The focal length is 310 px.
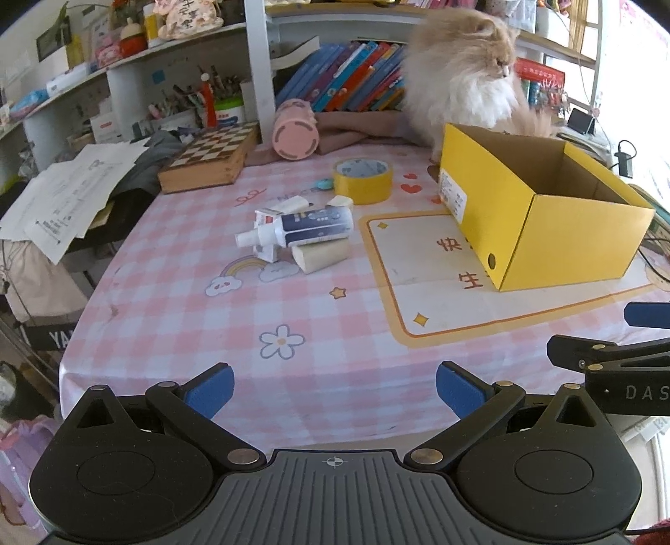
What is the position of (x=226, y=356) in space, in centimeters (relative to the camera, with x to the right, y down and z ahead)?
(-9.7, 5.8, 25.8)

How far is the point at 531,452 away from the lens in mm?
53

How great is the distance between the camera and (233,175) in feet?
1.631

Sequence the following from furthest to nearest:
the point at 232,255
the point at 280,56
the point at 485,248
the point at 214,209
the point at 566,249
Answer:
the point at 280,56 → the point at 214,209 → the point at 232,255 → the point at 485,248 → the point at 566,249

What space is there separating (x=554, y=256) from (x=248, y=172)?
1.675 feet

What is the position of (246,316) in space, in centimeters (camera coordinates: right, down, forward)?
(-8.7, 2.6, 29.0)

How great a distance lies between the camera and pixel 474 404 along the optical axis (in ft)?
0.331

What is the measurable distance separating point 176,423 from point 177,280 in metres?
0.303

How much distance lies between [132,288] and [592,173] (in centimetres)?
66.3

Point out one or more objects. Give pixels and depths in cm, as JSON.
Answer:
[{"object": "yellow tape roll", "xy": [363, 180], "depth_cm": 40.5}, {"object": "tabletop", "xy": [292, 318], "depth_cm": 28.7}, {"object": "cardboard tube", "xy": [321, 255], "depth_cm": 32.2}, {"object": "white spray bottle", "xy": [299, 228], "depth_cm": 29.9}]

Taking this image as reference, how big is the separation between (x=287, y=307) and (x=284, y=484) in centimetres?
24.9

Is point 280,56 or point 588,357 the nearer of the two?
point 588,357

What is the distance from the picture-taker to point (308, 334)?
274 mm

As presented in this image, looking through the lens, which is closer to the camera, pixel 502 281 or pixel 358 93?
pixel 502 281

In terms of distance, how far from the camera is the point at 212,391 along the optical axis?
0.382 ft

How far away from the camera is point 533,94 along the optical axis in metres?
0.654

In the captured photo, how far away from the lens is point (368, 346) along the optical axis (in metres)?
0.263

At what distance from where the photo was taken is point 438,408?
0.298m
